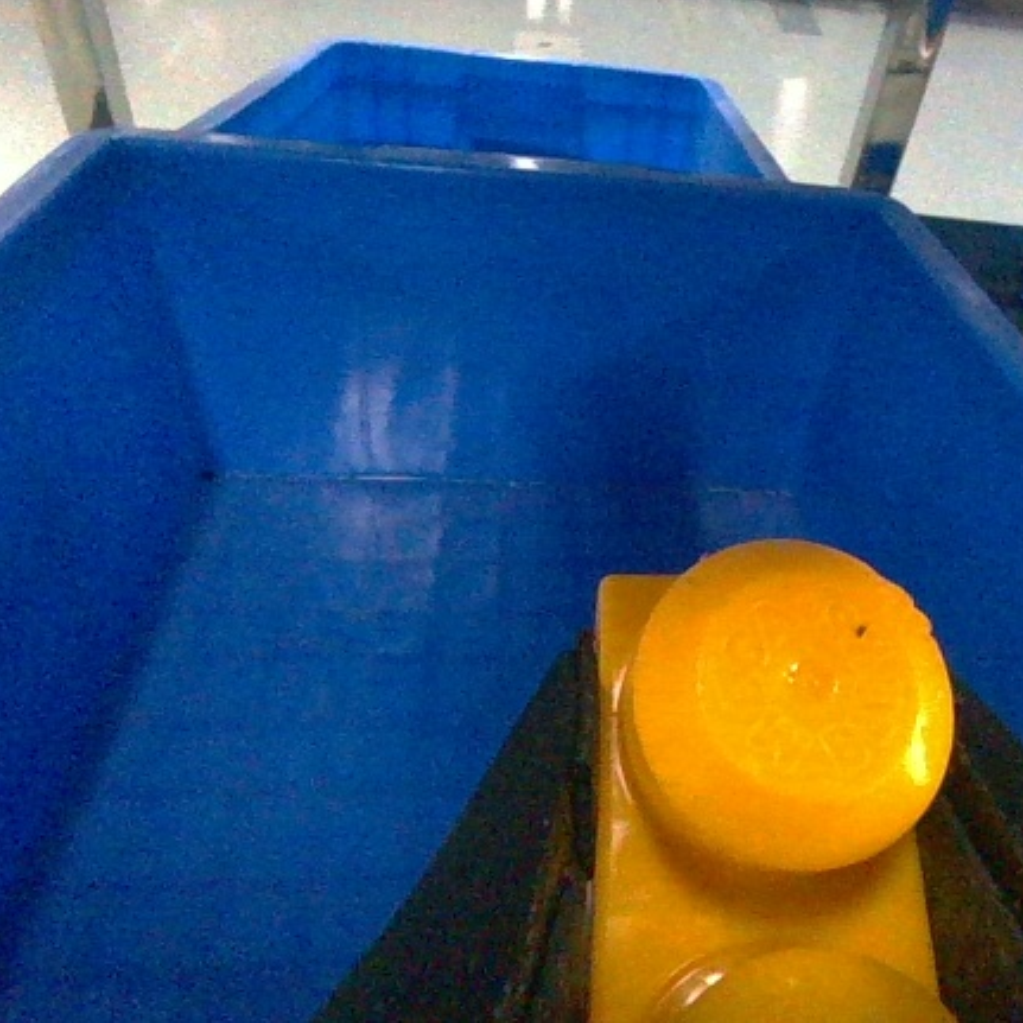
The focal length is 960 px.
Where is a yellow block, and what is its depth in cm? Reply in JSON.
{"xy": [772, 715], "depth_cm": 7.0}
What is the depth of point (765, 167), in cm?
58.2
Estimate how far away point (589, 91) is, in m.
0.831
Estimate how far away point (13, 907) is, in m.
0.296
